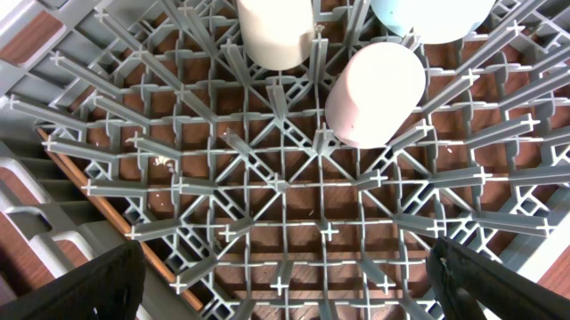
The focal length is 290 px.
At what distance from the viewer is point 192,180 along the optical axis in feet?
0.84

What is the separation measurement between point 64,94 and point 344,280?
0.37 m

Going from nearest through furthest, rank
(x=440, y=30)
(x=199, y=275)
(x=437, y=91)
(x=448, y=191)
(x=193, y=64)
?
(x=199, y=275), (x=440, y=30), (x=448, y=191), (x=437, y=91), (x=193, y=64)

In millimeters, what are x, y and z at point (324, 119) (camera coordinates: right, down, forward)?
(44, -41, 301)

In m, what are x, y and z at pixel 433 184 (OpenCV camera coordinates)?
(0.146, 0.025, 0.279)

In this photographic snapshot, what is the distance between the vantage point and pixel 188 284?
8.42 inches

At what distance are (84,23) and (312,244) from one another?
32.4cm

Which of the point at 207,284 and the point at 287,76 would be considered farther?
the point at 287,76

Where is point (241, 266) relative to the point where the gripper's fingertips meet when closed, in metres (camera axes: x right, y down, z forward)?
(-0.040, 0.072, 0.193)

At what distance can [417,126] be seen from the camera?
0.802ft

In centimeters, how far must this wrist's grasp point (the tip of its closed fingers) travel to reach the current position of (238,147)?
18.0

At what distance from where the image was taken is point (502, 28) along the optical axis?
28.0cm

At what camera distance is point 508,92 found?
0.29 m

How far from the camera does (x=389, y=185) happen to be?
28.9 centimetres

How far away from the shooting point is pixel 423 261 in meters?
0.28

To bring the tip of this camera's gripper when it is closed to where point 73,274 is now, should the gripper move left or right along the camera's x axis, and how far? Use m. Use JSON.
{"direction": "left", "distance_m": 0.052}

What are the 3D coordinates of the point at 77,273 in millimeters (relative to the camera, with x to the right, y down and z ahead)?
(-51, 29, 71)

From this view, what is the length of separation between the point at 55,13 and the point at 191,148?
176 mm

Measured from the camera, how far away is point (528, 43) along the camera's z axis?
285mm

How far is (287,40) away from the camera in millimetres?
256

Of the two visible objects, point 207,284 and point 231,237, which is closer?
point 231,237

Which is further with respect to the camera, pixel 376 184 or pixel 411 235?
pixel 411 235

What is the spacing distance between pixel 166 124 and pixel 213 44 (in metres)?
0.10

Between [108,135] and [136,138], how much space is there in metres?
0.11

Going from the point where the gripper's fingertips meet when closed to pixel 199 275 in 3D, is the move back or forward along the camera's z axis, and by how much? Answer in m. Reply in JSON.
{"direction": "forward", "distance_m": 0.140}

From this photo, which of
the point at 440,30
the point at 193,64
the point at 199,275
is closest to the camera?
the point at 199,275

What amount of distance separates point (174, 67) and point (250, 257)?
0.22 metres
